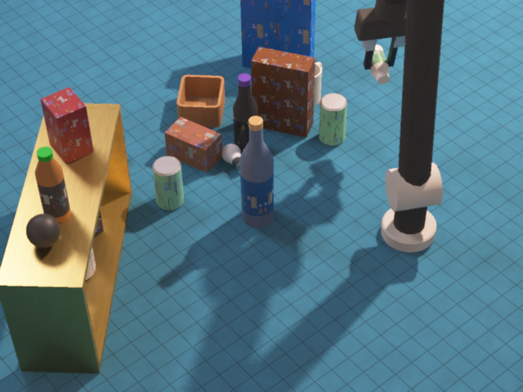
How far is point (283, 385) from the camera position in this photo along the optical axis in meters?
2.229

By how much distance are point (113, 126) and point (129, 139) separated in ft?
1.267

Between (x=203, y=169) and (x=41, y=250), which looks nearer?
(x=41, y=250)

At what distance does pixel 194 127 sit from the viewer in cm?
267.1

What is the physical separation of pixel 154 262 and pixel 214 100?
572mm

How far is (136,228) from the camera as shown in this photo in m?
2.543

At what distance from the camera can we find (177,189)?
2539 millimetres

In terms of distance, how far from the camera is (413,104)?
2238 mm

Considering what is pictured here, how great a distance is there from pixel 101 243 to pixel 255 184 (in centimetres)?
38.1

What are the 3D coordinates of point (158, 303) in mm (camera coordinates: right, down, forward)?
(-226, 235, 2385)

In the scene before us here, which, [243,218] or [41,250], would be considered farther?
[243,218]

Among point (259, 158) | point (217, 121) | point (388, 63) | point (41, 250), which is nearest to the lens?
point (41, 250)

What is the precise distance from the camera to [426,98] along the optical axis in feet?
7.295

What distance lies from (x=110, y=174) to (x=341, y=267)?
588mm

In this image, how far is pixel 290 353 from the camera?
90.02 inches

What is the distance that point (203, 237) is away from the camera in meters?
2.520

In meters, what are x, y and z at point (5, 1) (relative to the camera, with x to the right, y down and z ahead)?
(-0.749, -0.570, 3.184)

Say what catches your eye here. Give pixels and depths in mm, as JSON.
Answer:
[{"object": "can", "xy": [333, 119], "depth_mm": 2665}, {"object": "ball", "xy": [42, 230], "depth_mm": 2081}]
